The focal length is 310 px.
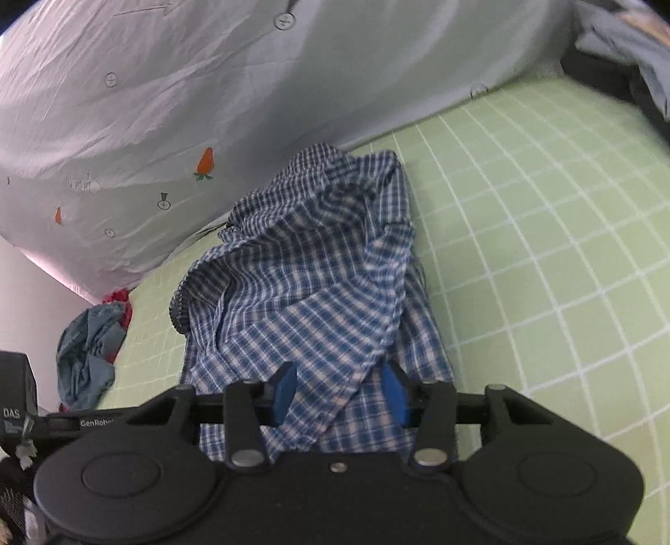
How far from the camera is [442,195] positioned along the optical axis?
310 millimetres

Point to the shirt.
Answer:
(310, 285)

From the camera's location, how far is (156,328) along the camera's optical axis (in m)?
0.49

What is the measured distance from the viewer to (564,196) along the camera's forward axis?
0.23 metres

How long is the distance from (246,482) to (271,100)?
0.47 m

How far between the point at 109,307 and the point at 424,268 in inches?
26.12

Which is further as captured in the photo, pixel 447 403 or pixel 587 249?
pixel 587 249

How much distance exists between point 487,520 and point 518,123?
42.6 centimetres

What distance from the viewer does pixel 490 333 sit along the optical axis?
0.21 m

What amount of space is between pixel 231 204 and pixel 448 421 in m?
0.55

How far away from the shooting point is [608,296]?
6.56 inches

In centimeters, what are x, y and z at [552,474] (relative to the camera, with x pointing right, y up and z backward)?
(4.1, -3.6, -4.3)

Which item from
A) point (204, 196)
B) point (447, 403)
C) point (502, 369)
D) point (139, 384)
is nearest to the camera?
point (447, 403)

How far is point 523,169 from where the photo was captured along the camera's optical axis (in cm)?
27.1

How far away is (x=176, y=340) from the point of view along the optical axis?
0.43 metres

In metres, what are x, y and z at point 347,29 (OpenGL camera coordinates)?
(0.007, 0.350, -0.307)

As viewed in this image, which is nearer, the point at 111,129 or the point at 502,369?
the point at 502,369

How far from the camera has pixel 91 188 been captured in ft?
1.46
